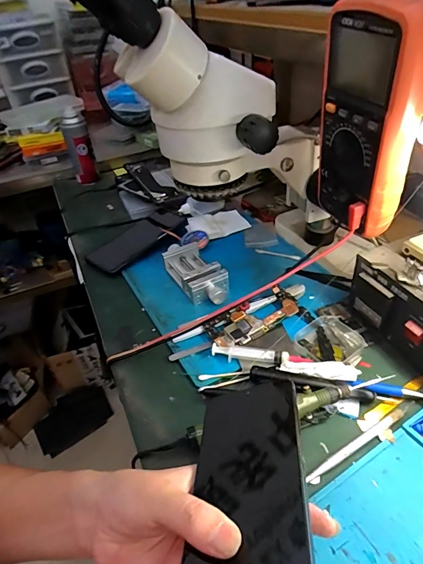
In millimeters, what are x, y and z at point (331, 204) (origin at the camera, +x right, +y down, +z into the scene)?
(124, -79, 399)

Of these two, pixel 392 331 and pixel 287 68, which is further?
pixel 287 68

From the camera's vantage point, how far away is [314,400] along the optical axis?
0.355 m

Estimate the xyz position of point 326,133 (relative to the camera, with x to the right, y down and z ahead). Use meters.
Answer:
(0.107, -0.138, 0.363)

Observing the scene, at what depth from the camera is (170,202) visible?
0.701m

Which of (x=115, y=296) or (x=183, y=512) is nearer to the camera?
(x=183, y=512)

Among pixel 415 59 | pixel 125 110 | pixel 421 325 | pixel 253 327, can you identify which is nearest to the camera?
pixel 415 59

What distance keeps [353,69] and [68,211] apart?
1.966 ft

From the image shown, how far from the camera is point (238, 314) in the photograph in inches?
18.60

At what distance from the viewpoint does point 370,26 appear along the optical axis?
0.291 metres

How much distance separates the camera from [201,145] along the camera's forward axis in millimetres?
399

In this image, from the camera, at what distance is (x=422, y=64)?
0.270m

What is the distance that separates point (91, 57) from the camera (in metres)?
1.096

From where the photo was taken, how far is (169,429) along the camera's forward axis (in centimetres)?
36.5

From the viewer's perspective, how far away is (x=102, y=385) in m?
1.354

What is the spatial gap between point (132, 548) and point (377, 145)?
345 mm

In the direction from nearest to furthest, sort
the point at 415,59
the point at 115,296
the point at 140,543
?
the point at 140,543 < the point at 415,59 < the point at 115,296

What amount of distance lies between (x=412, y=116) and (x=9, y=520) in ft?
1.474

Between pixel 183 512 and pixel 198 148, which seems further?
pixel 198 148

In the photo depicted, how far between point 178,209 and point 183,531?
55.0 centimetres

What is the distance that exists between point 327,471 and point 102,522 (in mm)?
189

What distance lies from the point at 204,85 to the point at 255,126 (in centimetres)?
5.8

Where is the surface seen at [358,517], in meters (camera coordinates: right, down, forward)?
(0.117, 0.187, 0.291)
